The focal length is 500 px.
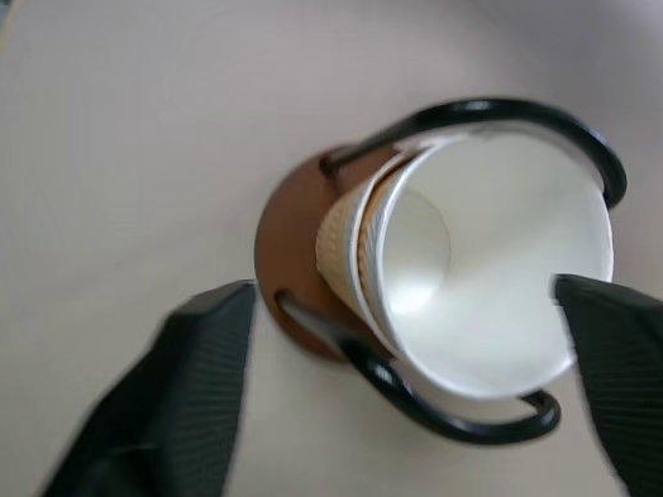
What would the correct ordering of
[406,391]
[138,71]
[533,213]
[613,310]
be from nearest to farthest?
[613,310]
[406,391]
[533,213]
[138,71]

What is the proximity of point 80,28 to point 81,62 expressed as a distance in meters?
0.014

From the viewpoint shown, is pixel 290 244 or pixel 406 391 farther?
pixel 290 244

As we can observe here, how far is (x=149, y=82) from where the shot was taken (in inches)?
8.34

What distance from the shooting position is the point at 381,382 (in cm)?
13.4

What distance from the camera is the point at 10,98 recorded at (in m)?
0.198

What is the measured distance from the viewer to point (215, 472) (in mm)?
75

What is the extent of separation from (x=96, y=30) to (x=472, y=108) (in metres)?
0.161

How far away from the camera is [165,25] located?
21.2 centimetres

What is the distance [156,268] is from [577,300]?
6.87 inches

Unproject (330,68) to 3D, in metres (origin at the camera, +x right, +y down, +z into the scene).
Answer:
(0.000, -0.086, 0.236)

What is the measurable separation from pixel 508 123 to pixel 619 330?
2.99 inches

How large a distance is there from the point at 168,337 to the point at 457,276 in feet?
0.569

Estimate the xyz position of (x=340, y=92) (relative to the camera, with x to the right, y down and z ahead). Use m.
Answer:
(0.005, -0.075, 0.239)

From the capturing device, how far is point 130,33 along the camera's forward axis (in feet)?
0.682

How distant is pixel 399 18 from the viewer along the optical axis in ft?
0.802

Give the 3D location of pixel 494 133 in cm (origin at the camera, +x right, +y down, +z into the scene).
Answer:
(4.8, -3.4, 14.6)

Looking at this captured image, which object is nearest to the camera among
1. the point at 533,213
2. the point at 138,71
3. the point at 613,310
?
the point at 613,310

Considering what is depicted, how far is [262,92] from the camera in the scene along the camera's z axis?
0.227 metres

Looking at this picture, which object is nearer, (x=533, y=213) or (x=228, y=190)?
(x=533, y=213)

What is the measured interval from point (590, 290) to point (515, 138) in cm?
7.0

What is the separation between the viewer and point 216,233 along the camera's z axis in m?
0.225

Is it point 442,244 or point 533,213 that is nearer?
point 533,213
